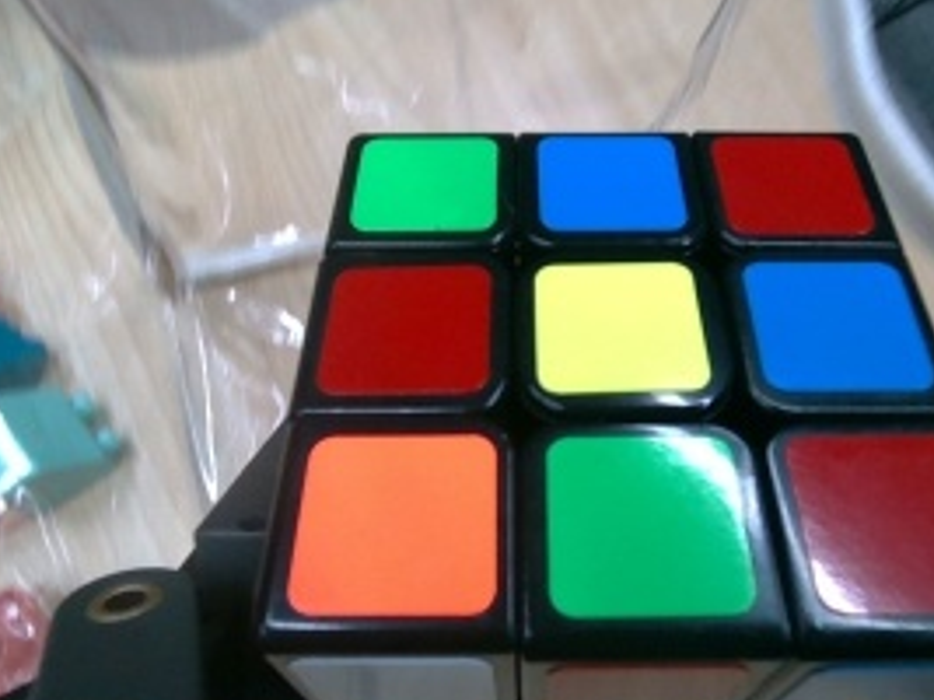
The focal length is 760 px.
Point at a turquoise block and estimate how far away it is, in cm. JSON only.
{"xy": [33, 432], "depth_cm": 24.0}
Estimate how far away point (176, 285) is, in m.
0.277
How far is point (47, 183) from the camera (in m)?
0.299
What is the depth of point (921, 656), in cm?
5.6
